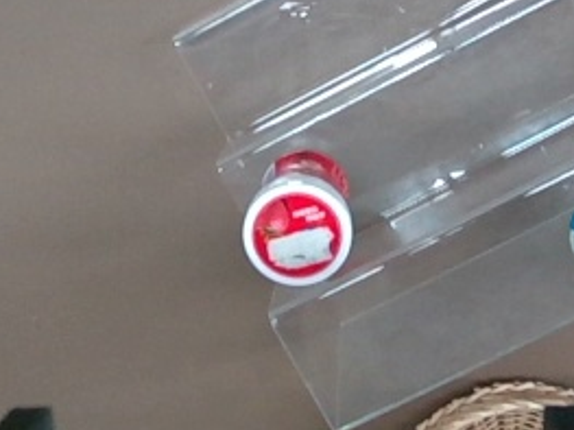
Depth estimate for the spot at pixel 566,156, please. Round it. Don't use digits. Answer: fifty-six centimetres
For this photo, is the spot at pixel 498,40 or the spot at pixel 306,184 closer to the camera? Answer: the spot at pixel 306,184
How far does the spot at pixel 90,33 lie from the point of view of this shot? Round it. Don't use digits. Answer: fifty-eight centimetres
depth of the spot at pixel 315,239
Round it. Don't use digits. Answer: forty-two centimetres
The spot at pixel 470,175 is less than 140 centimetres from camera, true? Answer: yes
